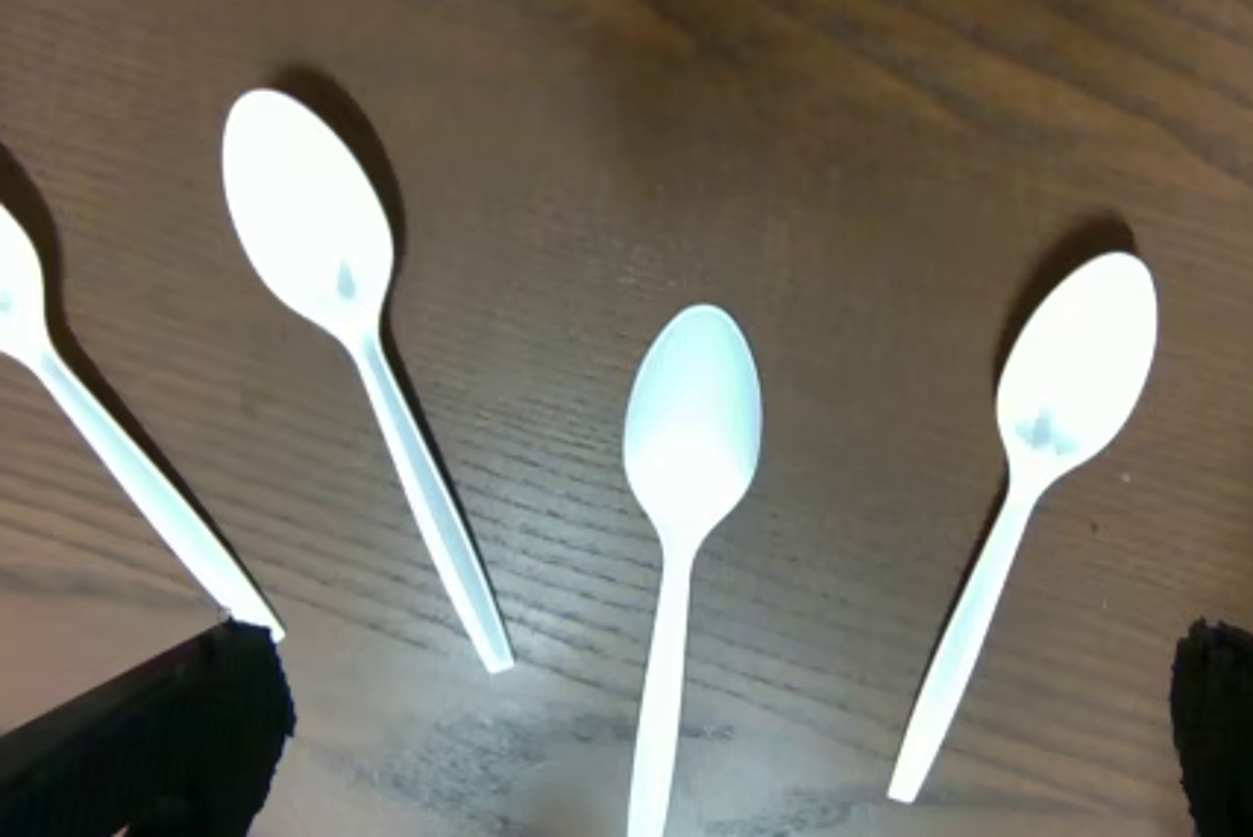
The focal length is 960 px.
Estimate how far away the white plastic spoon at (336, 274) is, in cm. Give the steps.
True span ≈ 14.0 cm
Edges: (246, 94), (483, 567)
Apparent span = √((483 − 246)² + (567 − 94)²) = 529 px
Depth = focal length × true span ÷ apparent span = 960 × 14.0 ÷ 529 = 25.4 cm
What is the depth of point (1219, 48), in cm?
25.9
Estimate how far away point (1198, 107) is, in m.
0.260
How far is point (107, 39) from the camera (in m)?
0.250
